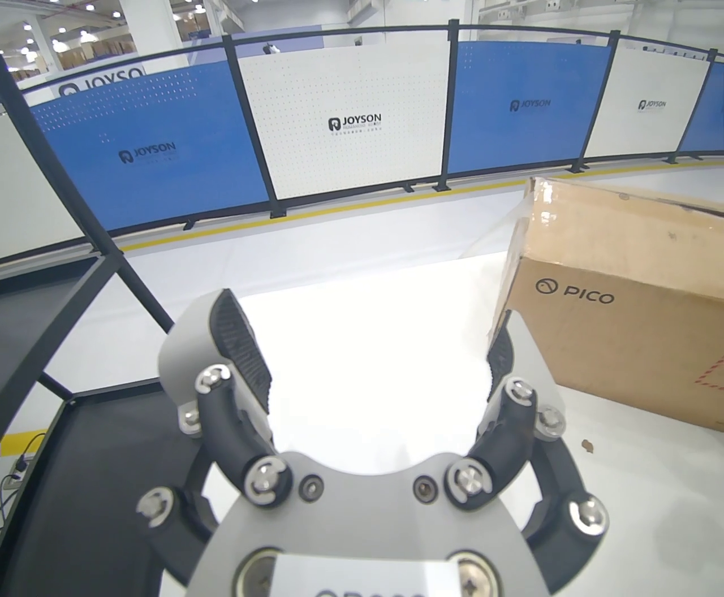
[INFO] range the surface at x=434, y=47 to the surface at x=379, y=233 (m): 1.36
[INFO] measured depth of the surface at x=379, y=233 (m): 1.93
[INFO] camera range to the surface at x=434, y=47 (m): 1.80
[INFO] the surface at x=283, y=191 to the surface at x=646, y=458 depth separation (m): 1.95
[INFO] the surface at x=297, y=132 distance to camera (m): 1.94
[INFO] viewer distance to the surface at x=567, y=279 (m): 0.23
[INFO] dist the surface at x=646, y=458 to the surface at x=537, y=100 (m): 2.86
